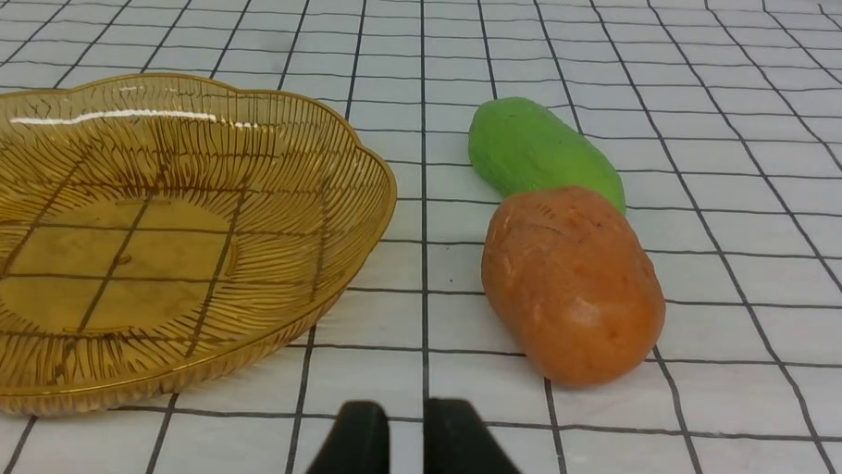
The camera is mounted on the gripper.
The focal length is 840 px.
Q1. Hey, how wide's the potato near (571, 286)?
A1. Somewhere near 2.4 inches.

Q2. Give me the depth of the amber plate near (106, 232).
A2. Close to 16.2 inches.

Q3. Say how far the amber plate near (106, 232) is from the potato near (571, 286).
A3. The distance is about 9.1 inches.

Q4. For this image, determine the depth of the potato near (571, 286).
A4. That's 12.0 inches.

